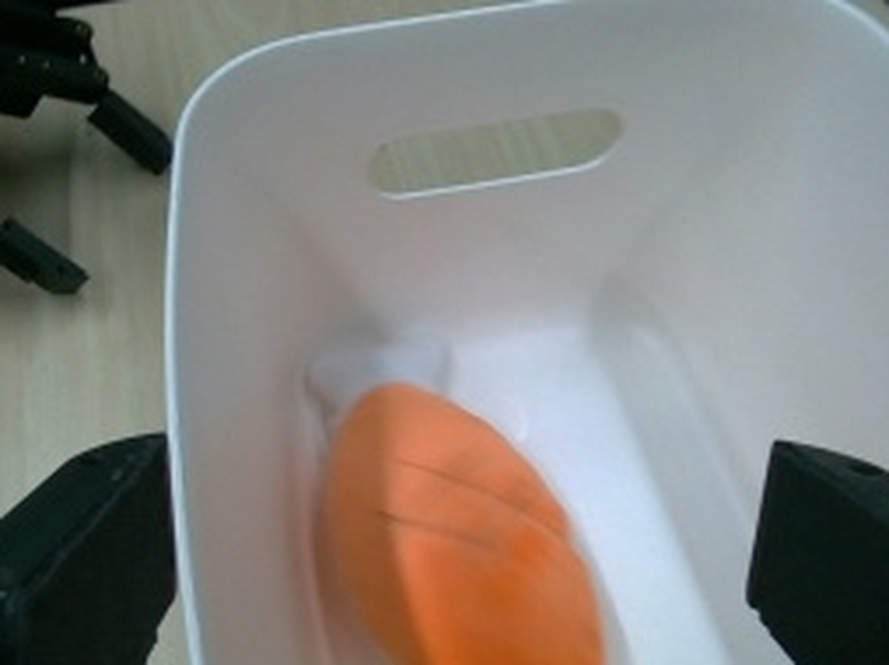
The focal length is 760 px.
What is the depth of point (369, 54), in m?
0.212
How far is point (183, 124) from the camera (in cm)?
19.1
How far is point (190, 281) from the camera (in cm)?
18.1
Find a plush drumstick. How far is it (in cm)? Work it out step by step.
Pixel: (463, 572)
Opposite edges: (382, 649), (573, 554)
Size in the image = √((573 - 382)² + (649 - 554)²) = 213 px
True size ≈ 6.8 cm
Distance from the camera = focal length · true size / size in the image = 760 · 6.8 / 213 = 24.3 cm
